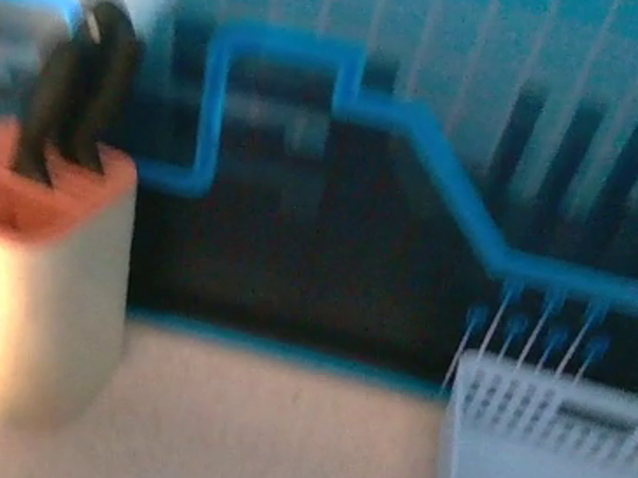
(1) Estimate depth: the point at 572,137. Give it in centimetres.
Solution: 54.4
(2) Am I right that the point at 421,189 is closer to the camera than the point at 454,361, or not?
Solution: Yes.
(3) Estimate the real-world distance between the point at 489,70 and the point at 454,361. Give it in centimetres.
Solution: 28.0
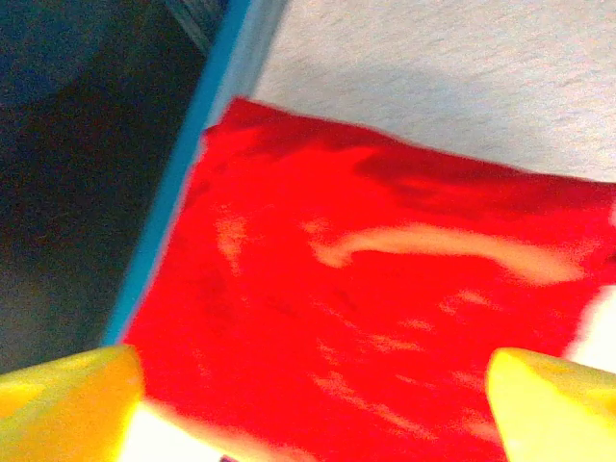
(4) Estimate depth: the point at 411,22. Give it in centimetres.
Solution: 34.6
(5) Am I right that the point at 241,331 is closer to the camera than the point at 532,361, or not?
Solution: No.
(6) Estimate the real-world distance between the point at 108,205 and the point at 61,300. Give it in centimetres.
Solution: 8.9
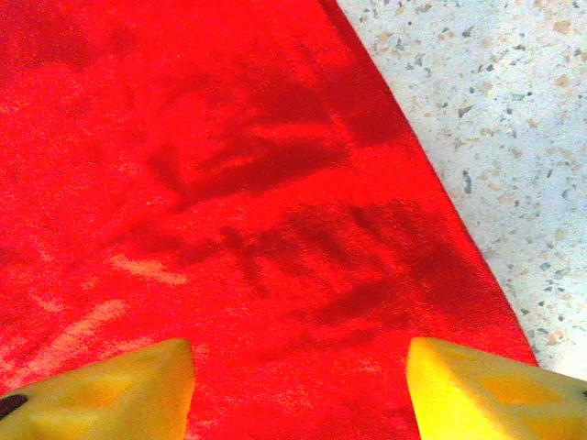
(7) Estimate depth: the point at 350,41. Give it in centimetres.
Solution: 12.3
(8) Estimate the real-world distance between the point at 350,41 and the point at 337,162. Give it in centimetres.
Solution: 4.2
